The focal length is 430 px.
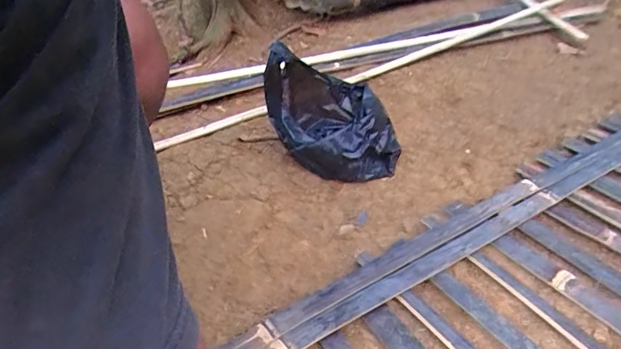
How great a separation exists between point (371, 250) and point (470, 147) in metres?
0.32

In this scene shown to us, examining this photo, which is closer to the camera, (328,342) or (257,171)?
(328,342)

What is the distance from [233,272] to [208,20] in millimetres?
816

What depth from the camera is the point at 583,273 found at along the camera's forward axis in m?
0.52

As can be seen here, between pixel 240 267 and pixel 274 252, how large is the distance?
51mm

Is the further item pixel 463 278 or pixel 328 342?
pixel 463 278

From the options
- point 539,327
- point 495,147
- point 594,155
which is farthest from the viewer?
point 495,147

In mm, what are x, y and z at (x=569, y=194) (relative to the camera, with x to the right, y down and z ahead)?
(373, 29, 614)

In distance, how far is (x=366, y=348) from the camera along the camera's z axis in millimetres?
476

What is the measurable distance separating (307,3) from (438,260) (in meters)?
0.94

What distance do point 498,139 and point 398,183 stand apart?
22.2 centimetres

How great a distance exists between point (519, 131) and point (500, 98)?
91 mm

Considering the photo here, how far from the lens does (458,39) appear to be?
1.05 m

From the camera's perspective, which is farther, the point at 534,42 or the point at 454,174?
the point at 534,42

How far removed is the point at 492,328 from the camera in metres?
0.47

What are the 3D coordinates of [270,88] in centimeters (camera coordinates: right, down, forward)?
(-6.1, -13.4, 66.1)

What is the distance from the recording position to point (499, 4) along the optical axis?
121.7 cm

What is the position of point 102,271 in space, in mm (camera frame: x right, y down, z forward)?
(-85, 40, 174)

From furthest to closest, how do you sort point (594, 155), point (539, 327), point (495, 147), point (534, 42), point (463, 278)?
1. point (534, 42)
2. point (495, 147)
3. point (594, 155)
4. point (463, 278)
5. point (539, 327)

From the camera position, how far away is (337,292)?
510mm

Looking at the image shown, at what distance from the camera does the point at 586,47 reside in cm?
101.0

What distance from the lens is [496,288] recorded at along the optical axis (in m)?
0.52

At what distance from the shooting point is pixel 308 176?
709 mm
